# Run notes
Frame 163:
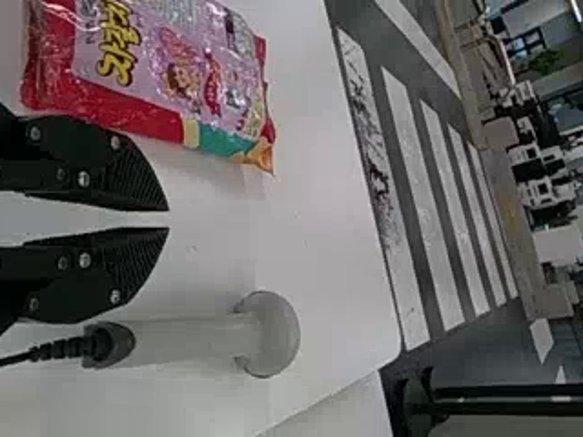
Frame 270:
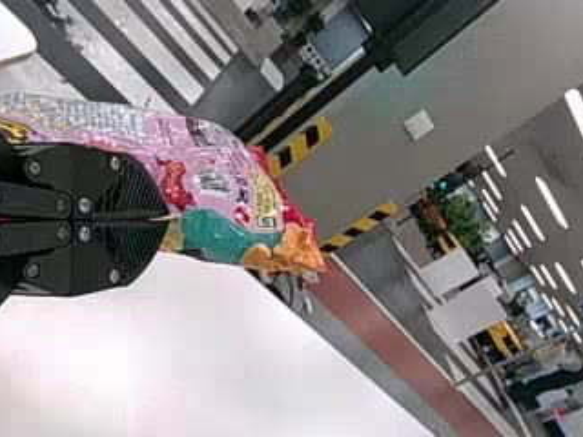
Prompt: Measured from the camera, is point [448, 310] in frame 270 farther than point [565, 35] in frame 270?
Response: yes

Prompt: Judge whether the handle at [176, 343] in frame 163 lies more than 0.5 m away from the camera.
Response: no

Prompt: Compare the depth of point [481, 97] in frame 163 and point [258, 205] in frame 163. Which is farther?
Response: point [481, 97] in frame 163

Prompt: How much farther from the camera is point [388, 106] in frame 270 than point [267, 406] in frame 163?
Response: 1.72 m

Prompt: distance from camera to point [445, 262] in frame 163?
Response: about 3.34 m

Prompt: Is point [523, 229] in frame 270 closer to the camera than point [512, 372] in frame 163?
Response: no

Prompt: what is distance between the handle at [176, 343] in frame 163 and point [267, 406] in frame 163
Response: about 0.16 m

